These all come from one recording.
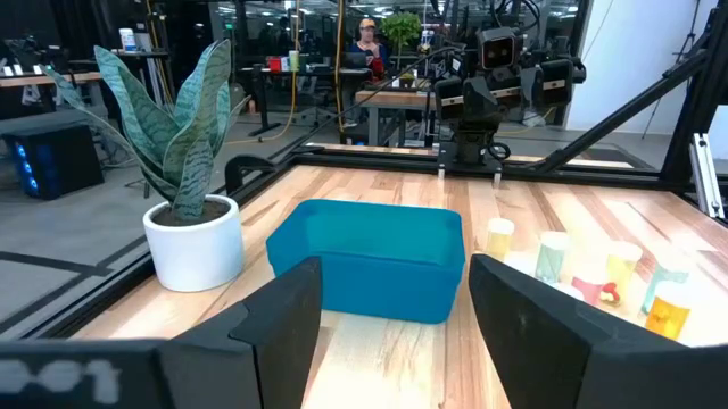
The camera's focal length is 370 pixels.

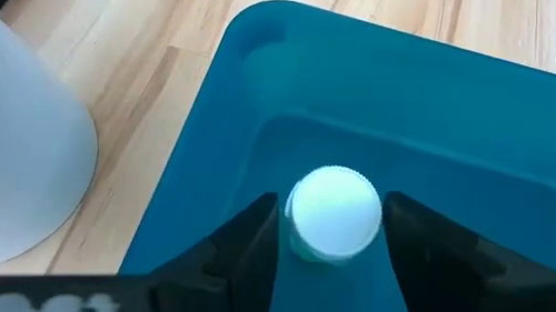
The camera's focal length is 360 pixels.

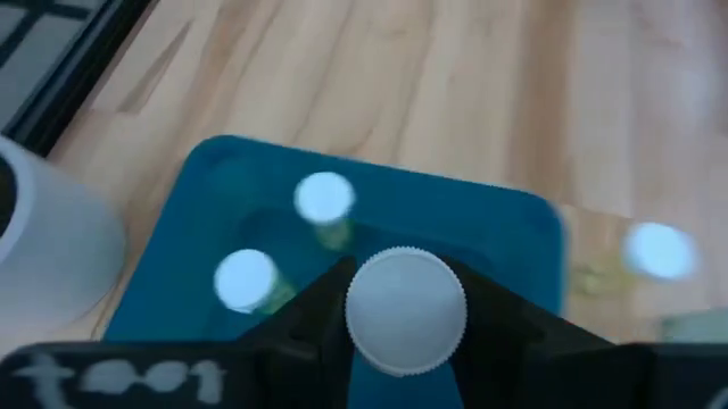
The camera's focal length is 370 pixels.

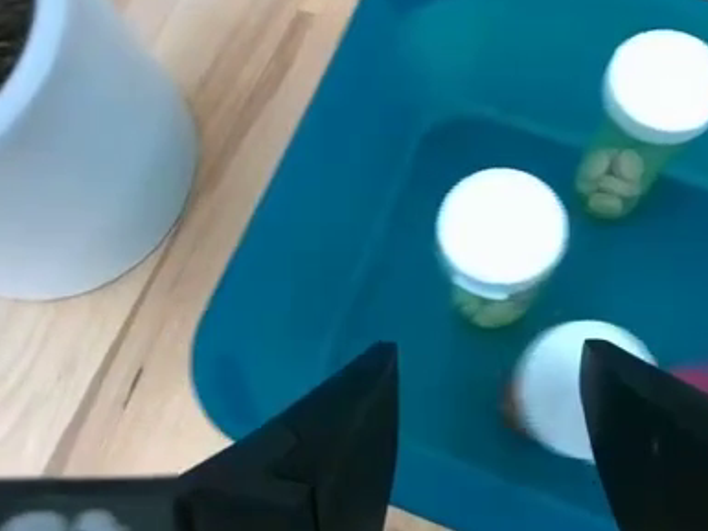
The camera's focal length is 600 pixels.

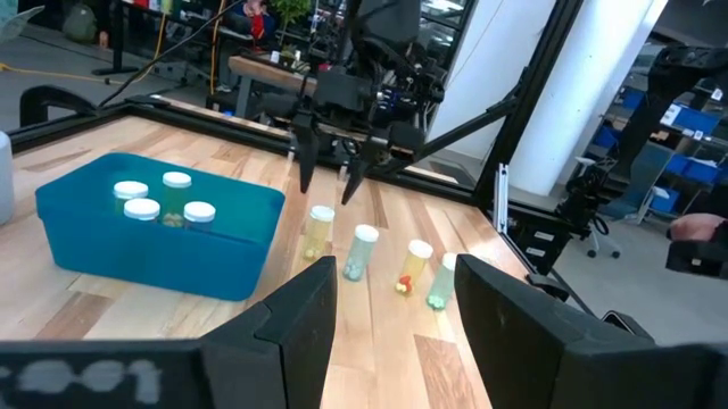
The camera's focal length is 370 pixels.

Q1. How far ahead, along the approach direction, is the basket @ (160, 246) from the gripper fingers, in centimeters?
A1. About 17.6 centimetres.

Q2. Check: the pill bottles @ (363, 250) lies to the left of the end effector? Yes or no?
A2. Yes

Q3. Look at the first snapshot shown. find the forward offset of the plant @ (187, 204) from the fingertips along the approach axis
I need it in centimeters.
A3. Something like 25.6 centimetres.

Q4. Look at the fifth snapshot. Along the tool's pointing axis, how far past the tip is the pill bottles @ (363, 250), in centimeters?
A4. I'd say 27.1 centimetres.

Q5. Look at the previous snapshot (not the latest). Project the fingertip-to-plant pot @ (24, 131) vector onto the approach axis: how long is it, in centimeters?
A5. Around 3.8 centimetres forward.

